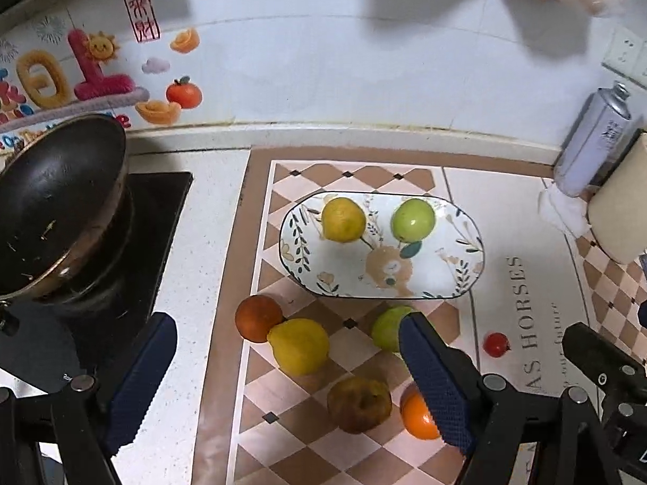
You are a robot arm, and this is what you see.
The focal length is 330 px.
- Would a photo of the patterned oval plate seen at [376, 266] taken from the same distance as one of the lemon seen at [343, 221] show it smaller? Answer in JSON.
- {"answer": "no"}
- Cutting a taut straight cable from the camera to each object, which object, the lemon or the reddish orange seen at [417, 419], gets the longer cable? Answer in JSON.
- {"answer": "the lemon"}
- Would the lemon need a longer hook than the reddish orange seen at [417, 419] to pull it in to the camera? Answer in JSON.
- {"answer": "yes"}
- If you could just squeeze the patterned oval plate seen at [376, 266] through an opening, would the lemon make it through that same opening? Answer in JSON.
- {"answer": "yes"}
